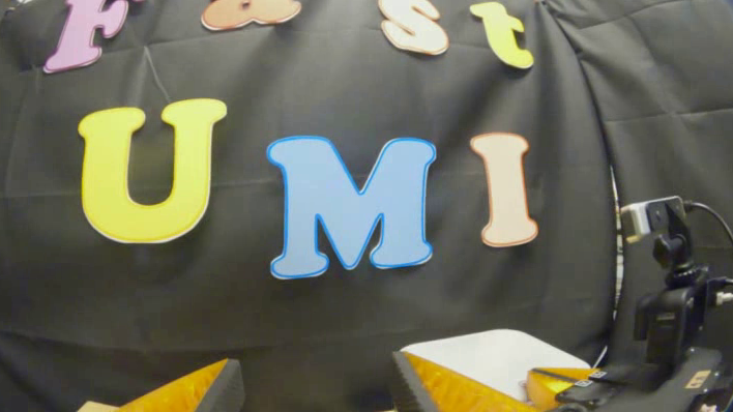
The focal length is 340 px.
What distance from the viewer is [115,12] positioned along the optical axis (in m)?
0.564

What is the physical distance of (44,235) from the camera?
47.2cm

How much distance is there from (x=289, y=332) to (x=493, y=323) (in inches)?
21.81

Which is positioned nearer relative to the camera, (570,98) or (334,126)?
(334,126)

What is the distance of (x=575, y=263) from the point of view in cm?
86.9

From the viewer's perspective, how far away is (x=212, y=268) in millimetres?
617

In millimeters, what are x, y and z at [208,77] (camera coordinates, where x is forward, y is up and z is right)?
(647, 345, -350)

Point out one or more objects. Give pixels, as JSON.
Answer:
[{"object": "white bin lid", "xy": [491, 355]}]

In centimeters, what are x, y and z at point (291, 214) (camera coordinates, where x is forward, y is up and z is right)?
(66.6, -2.1, -15.4)

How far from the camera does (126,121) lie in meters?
0.573

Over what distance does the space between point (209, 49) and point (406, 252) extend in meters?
0.728

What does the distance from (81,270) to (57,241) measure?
0.098m

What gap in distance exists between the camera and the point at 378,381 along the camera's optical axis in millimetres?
714

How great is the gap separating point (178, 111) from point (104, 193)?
267mm

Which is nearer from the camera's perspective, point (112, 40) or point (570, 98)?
point (112, 40)

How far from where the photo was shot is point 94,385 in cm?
48.1

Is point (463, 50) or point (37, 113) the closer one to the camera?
point (37, 113)

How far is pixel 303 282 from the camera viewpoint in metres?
0.678
